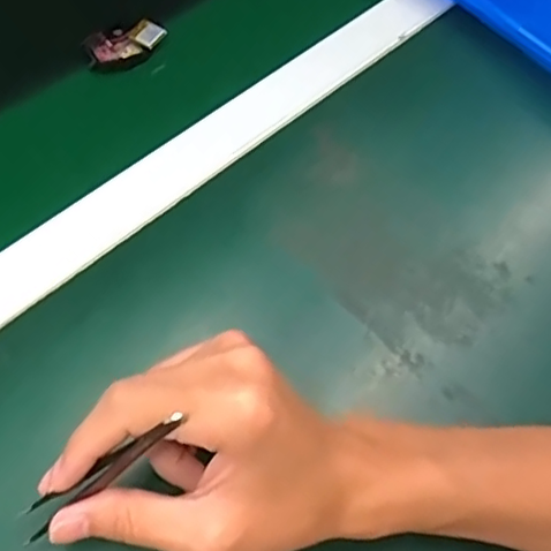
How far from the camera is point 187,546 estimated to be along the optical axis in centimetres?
28.3

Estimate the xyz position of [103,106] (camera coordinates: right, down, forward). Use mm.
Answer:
(-139, -136, 540)

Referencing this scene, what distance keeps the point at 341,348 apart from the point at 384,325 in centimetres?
3.1

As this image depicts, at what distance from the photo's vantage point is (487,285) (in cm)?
44.0

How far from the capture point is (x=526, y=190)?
49.8 centimetres

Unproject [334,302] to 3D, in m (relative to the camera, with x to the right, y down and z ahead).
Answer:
(0.035, 0.015, 0.422)

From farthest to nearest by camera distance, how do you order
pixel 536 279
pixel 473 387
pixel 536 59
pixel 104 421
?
pixel 536 59 > pixel 536 279 > pixel 473 387 > pixel 104 421

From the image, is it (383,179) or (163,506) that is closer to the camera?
(163,506)

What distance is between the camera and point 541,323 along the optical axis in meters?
0.44

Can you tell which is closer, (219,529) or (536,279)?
(219,529)

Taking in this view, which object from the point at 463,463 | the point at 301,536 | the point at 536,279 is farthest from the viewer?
the point at 536,279

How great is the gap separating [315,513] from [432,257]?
20.2cm

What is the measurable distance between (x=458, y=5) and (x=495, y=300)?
0.26 m

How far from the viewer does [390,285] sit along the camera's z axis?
1.415 ft

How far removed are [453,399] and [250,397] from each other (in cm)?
17.3

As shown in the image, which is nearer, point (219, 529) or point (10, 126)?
point (219, 529)

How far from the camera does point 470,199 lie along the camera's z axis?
18.77 inches

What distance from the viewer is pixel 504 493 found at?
1.067 feet

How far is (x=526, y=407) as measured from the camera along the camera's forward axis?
41.6 centimetres

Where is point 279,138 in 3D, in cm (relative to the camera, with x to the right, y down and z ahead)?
(0.3, -9.5, 47.5)

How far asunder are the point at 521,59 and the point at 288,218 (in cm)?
23.6

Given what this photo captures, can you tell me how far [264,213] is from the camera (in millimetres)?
445
